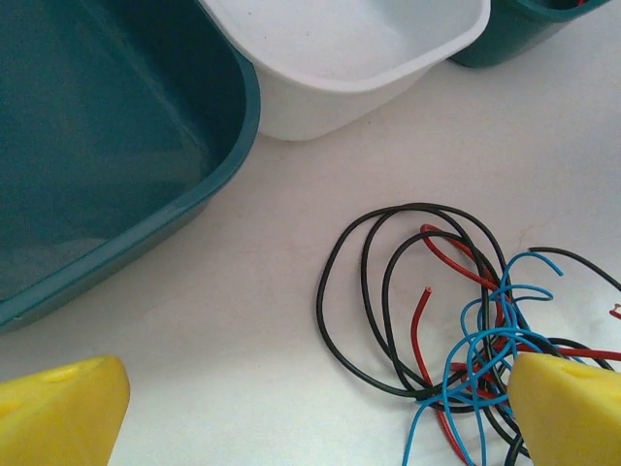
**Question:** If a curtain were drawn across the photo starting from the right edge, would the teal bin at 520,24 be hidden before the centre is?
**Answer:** Yes

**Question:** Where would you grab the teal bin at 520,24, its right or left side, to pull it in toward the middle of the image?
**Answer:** Left

